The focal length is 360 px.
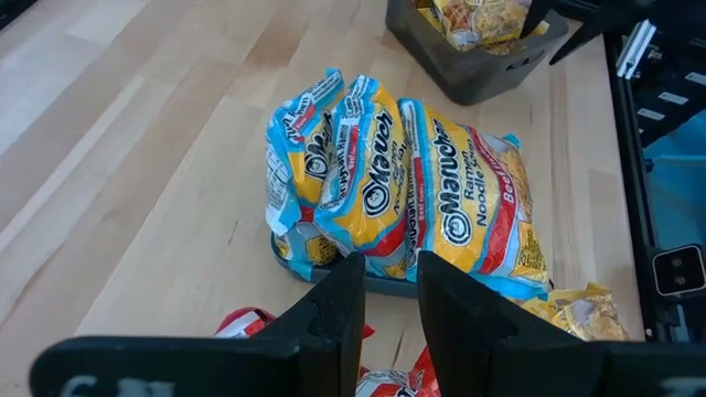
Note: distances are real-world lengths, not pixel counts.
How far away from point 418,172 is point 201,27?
35.5cm

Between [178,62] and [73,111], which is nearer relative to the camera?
[73,111]

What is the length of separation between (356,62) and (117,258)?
33.2 cm

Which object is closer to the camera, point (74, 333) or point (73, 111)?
point (74, 333)

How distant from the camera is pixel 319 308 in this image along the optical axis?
6.9cm

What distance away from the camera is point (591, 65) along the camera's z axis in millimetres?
526

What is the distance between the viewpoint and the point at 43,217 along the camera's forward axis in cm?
29.4

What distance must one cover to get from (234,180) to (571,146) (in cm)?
39.8

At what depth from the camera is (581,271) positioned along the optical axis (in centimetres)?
35.8

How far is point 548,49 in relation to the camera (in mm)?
414

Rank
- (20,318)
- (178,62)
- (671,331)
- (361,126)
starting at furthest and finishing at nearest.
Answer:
(178,62) > (671,331) > (20,318) > (361,126)

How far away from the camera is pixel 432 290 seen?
87 millimetres

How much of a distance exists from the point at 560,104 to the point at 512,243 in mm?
330

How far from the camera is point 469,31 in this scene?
1.288ft

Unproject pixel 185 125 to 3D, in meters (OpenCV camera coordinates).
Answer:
(-0.172, -0.078, 0.359)

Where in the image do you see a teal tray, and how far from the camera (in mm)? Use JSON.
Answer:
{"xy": [289, 256], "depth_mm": 244}

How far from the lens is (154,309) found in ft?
0.908

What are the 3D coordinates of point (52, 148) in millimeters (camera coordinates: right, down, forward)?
(-279, -50, 323)
